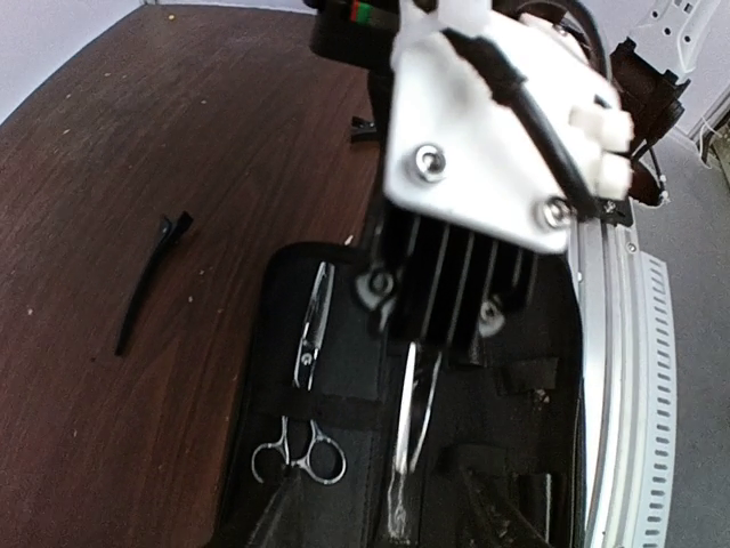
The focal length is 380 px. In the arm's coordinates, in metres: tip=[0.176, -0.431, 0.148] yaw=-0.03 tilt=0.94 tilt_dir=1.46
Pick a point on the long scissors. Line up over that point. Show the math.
Long scissors: at (321, 299)
Where the gripper would land: (353, 483)
Offset right in the picture ≈ -0.025 m
Offset up in the picture ≈ 0.117 m
Picture right, in the arm's axes = (cos(yaw), sin(yaw)) = (cos(-0.03), sin(-0.03)) = (1.000, -0.030)
Picture up, in the arm's axes = (-sin(yaw), cos(yaw)) = (0.030, 1.000)
Move = offset right × picture right + offset up × picture up = -0.025 × (1.000, -0.030) + 0.117 × (0.030, 1.000) = (-0.021, 0.118) m
Goal = tip + move = (0.176, -0.431) + (-0.021, 0.118) = (0.155, -0.313) m
Length of the move = √((-0.021)² + 0.118²) = 0.120 m
Lined up before moving (within 0.02 m)? 0.120 ≥ 0.02, so no
